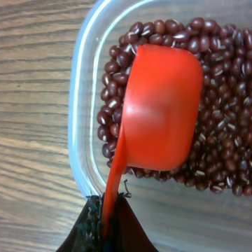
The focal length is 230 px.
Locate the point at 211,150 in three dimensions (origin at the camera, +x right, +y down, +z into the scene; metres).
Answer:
(0.051, 0.015, 0.140)

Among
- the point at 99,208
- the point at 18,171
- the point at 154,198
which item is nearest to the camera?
the point at 99,208

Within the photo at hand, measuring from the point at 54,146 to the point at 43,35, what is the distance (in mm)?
90

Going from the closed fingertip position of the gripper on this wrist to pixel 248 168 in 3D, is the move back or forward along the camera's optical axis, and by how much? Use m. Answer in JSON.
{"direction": "forward", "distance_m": 0.039}

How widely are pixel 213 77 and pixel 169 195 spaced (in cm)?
8.7

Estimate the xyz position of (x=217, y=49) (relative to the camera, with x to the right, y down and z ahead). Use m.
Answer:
(0.051, -0.043, 0.130)

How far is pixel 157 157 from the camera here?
0.100 metres

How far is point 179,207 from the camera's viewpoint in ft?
0.550

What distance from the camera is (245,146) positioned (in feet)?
0.445

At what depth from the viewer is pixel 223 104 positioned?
0.449 ft

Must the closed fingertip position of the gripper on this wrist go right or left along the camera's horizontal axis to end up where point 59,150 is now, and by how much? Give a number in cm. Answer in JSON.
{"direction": "left", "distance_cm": 4.8}

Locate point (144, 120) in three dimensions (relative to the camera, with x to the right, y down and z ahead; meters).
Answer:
(0.007, -0.002, 0.094)

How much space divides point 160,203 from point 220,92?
9.0cm

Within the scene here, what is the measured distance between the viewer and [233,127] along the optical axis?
0.137m

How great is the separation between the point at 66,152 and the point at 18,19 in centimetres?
11.6

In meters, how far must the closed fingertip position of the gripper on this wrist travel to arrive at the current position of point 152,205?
0.084

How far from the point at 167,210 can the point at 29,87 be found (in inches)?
5.72

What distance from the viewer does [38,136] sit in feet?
0.607

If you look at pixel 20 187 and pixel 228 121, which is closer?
pixel 228 121

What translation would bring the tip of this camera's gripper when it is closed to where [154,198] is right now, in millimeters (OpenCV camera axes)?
(27, 19, 76)

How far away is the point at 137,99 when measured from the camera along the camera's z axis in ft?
0.305

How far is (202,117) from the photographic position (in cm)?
14.0

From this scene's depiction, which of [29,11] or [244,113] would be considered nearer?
[244,113]

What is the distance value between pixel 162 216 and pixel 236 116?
0.291 feet

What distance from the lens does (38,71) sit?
0.181 meters

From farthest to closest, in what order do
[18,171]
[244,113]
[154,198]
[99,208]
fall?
[18,171] > [154,198] > [244,113] > [99,208]
